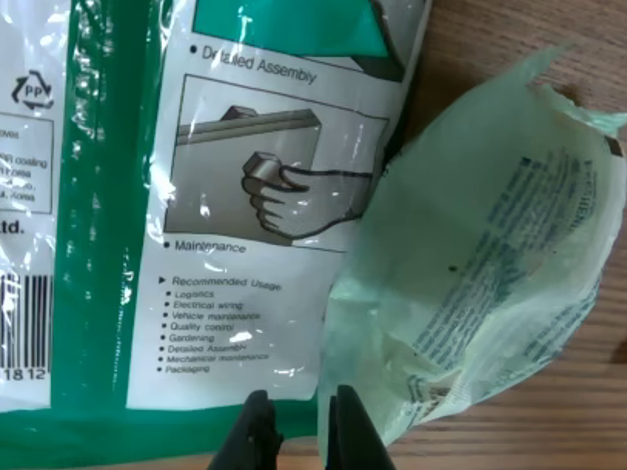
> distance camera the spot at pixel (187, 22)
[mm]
102 mm
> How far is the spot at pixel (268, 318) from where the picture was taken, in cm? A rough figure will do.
14 cm
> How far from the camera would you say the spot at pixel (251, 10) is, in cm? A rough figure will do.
10 cm
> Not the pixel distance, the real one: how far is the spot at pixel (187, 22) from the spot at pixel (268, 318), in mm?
79 mm
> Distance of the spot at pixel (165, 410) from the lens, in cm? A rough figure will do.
15 cm
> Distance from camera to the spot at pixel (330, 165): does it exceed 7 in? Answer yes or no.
no
